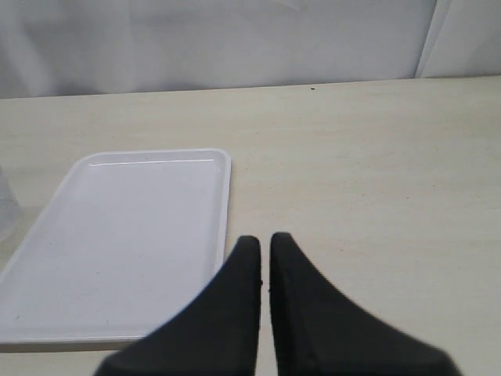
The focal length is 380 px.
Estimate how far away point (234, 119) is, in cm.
59.7
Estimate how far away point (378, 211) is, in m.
0.41
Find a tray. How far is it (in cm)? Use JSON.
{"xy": [124, 246], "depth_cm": 38.3}
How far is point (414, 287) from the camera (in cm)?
32.6
